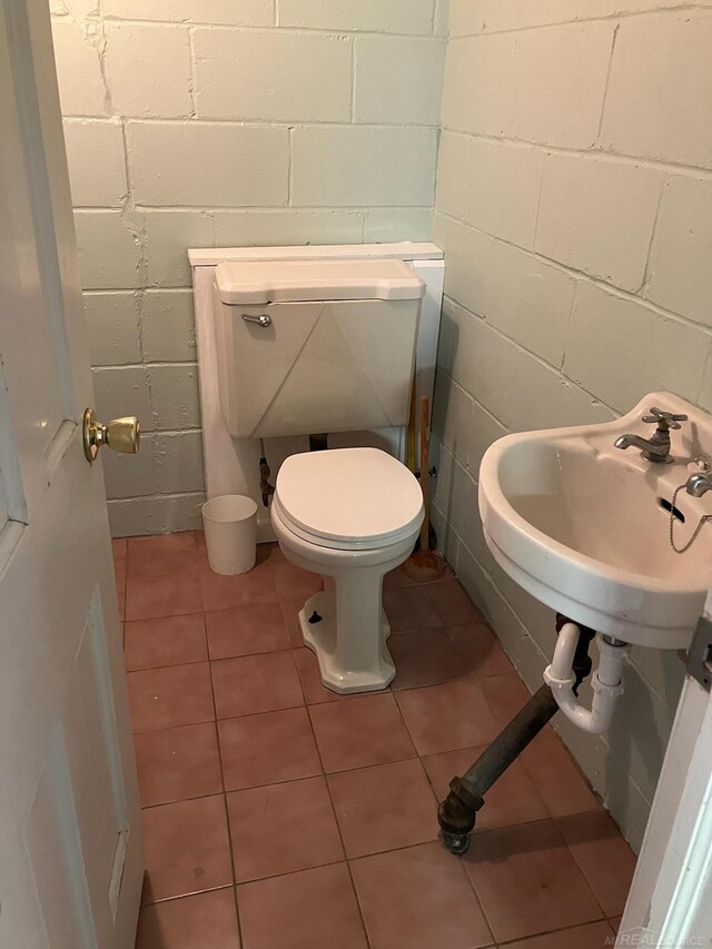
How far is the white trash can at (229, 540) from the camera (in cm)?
232.4
